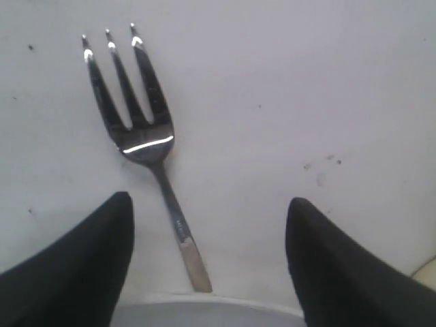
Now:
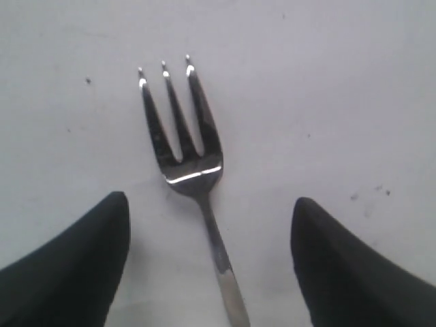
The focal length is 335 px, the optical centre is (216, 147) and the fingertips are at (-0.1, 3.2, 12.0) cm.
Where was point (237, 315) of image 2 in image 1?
[199, 280]
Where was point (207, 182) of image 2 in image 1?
[160, 152]
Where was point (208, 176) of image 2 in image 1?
[160, 145]
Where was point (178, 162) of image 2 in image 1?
[127, 130]
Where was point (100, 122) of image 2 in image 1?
[46, 90]
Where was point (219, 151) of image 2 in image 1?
[169, 122]
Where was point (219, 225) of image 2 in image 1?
[177, 195]
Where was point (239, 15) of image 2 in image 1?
out of view
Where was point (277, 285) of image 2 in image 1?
[237, 250]
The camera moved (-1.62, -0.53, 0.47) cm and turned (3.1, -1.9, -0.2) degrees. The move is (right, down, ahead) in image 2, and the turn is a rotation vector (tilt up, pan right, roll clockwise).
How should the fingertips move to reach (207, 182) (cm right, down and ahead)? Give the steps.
Same point in image 1: (160, 152)
Lens distortion: small
Corrected for the turn = (160, 152) rotated by (-3.1, 1.9, 0.2) degrees = (171, 170)
Parallax in x = 171 - 207 = -36 px
Pixels from centre = 171 - 216 = -45 px
Depth = (focal length * move right - pixels from centre * move ahead) / parallax = (335 * (-1.62) - (-45) * 0.47) / (-36) = (-542.7 - (-21.15)) / (-36) = -521.55 / (-36) = 14.5 cm
Right of the camera = (x - centre x) * depth / focal length = (207 - 216) * 14.5 / 335 = -0.4 cm
Down from the camera = (y - centre y) * depth / focal length = (182 - 147) * 14.5 / 335 = 1.5 cm
From the fingertips = (right, down, depth) - fingertips = (-0.4, 1.5, 14.5) - (-0.1, 3.2, 12.0) = (-0.3, -1.7, 2.5) cm
Is that point where the fingertips would close? no
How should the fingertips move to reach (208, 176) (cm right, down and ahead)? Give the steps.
Same point in image 1: (160, 145)
Lens distortion: small
Corrected for the turn = (160, 145) rotated by (-3.1, 1.9, 0.2) degrees = (171, 163)
Parallax in x = 171 - 208 = -37 px
Pixels from centre = 171 - 216 = -45 px
Depth = (focal length * move right - pixels from centre * move ahead) / parallax = (335 * (-1.62) - (-45) * 0.47) / (-37) = (-542.7 - (-21.15)) / (-37) = -521.55 / (-37) = 14.1 cm
Right of the camera = (x - centre x) * depth / focal length = (208 - 216) * 14.1 / 335 = -0.3 cm
Down from the camera = (y - centre y) * depth / focal length = (176 - 147) * 14.1 / 335 = 1.2 cm
From the fingertips = (right, down, depth) - fingertips = (-0.3, 1.2, 14.1) - (-0.1, 3.2, 12.0) = (-0.2, -2.0, 2.1) cm
Is that point where the fingertips would close? no
